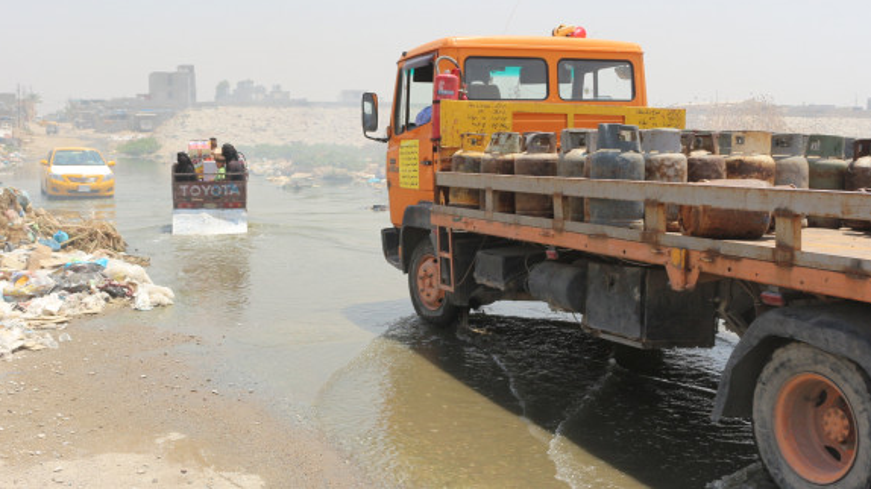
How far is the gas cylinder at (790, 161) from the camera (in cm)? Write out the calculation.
Opposite edges: (790, 133), (790, 186)
True size: about 32.8 cm
Apparent size = 186 - 133 = 53 px
Focal length: about 830 px
Depth = focal length * true size / apparent size = 830 * 32.8 / 53 = 513.7 cm
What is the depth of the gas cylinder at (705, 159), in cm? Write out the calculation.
Opposite edges: (705, 130), (705, 181)
True size: about 31.7 cm
Apparent size = 181 - 130 = 51 px
Depth = focal length * true size / apparent size = 830 * 31.7 / 51 = 515.9 cm
